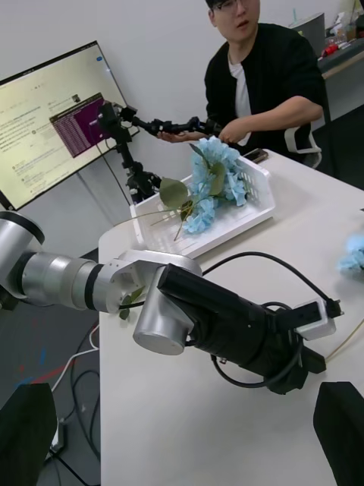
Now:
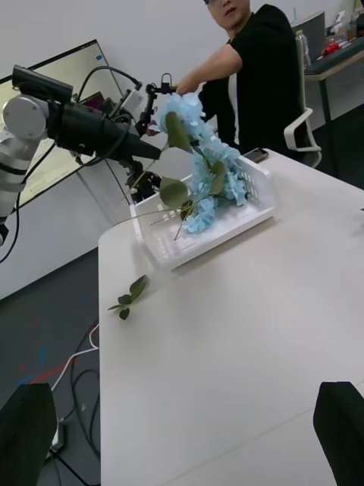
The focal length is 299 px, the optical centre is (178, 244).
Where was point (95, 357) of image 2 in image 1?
[96, 358]
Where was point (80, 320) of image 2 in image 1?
[80, 320]
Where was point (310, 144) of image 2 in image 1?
[310, 146]
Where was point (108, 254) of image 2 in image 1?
[108, 254]
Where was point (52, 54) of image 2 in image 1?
[53, 55]
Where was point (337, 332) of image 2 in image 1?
[337, 332]
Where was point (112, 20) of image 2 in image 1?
[112, 21]
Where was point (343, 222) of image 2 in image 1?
[343, 222]
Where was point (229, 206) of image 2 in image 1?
[229, 206]
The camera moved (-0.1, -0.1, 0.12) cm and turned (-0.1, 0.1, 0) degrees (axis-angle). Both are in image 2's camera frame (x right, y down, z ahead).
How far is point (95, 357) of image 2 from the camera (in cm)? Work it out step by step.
In image 1: (96, 358)
Lens distortion: small
Without the rotation = (96, 358) rotated by (0.1, -0.1, 0) degrees = (95, 357)
Parallax in x = 95 - 95 = 0 px, too small to triangulate
Estimated depth ≈ 173.9 cm
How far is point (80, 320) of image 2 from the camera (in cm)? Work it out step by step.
In image 1: (80, 320)
Lens distortion: small
Without the rotation = (80, 320) rotated by (0.1, -0.1, 0) degrees = (79, 319)
Parallax in x = 79 - 80 = -1 px, too small to triangulate
Estimated depth ≈ 208.0 cm
